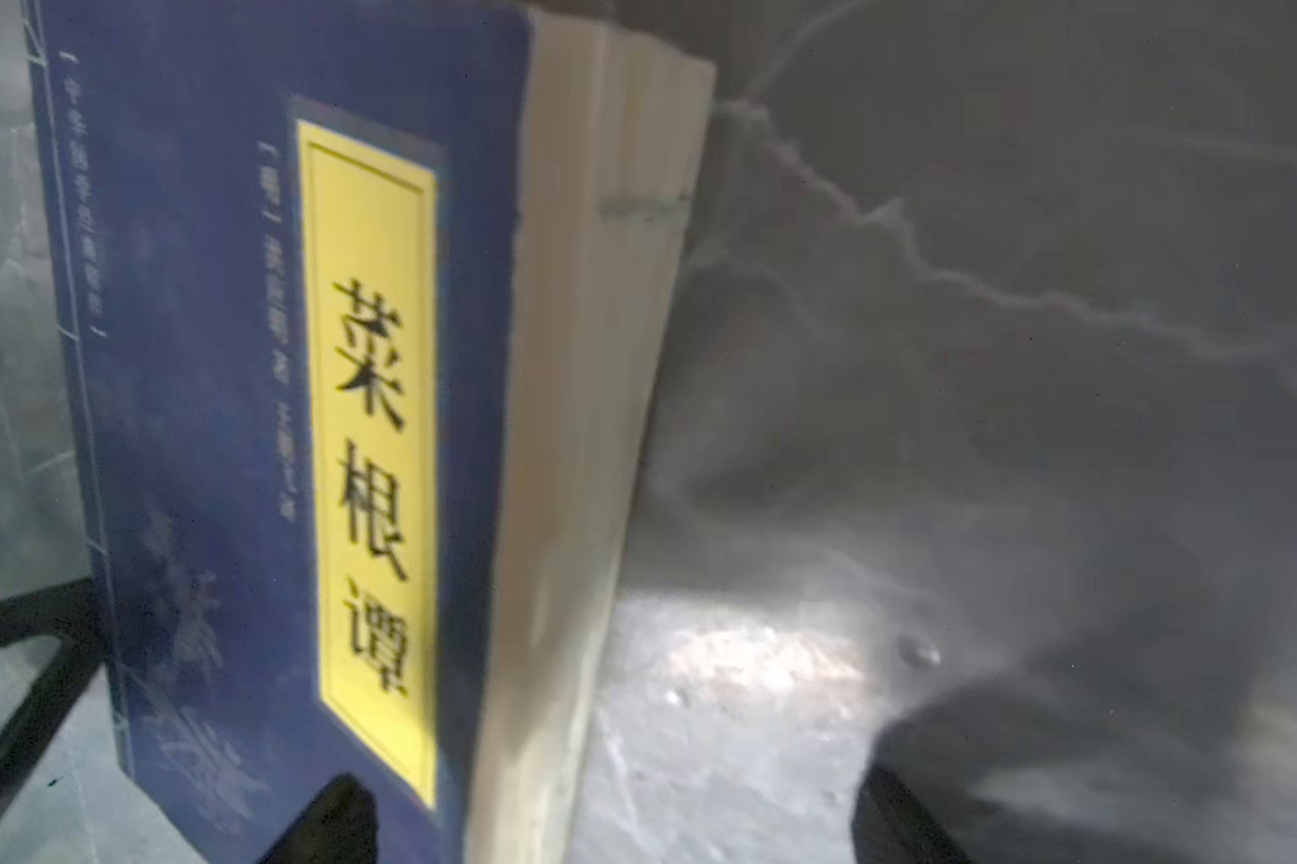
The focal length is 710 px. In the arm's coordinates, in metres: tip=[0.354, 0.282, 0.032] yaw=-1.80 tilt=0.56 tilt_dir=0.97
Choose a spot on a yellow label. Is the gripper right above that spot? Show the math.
Yellow label: at (367, 193)
Spot straight below the gripper: (658, 721)
Error right in the picture ~ -0.030 m
Error up in the picture ~ 0.074 m
Picture right, in the arm's axes = (cos(yaw), sin(yaw)) = (cos(-1.80), sin(-1.80)) = (-0.227, -0.974)
Picture up, in the arm's axes = (-sin(yaw), cos(yaw)) = (0.974, -0.227)
Move = error right * picture right + error up * picture up = -0.030 * (-0.227, -0.974) + 0.074 * (0.974, -0.227) = (0.079, 0.012) m
Target = tip + move = (0.354, 0.282) + (0.079, 0.012) = (0.433, 0.294) m
Distance to move = sqrt(0.079**2 + 0.012**2) = 0.080 m
Lined up (within 0.02 m)? 0.080 >= 0.02, so no
